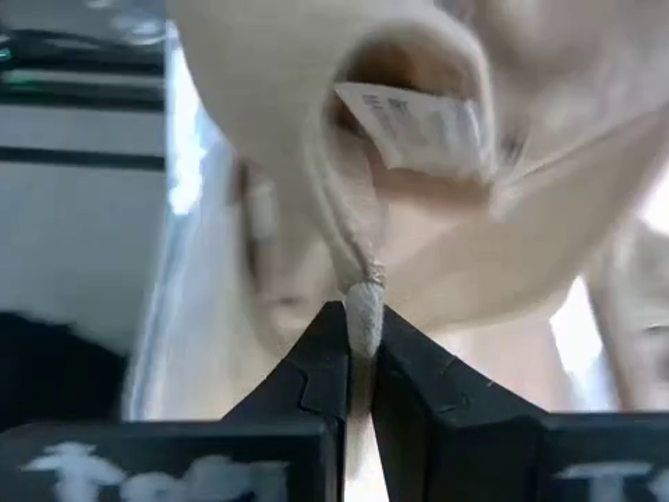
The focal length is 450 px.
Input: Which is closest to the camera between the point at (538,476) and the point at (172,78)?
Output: That would be the point at (538,476).
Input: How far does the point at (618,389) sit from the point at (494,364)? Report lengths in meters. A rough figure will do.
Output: Just about 0.09 m.
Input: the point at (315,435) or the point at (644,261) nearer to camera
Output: The point at (315,435) sits closer.
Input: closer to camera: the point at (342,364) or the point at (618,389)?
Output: The point at (342,364) is the nearer one.
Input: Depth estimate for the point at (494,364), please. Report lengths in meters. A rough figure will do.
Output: The depth is 0.35 m.
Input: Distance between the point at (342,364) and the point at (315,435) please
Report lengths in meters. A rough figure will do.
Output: ~0.04 m
